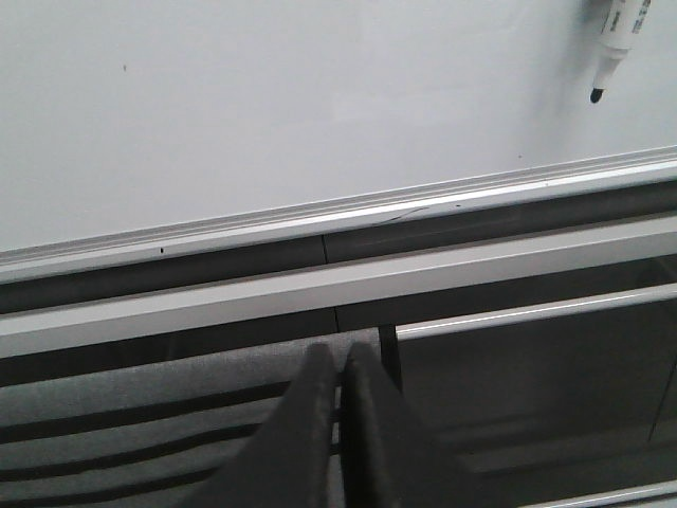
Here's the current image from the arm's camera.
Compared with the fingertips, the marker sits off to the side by twelve centimetres to the right.
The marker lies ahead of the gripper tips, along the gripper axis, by fourteen centimetres.
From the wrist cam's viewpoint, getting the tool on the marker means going up.
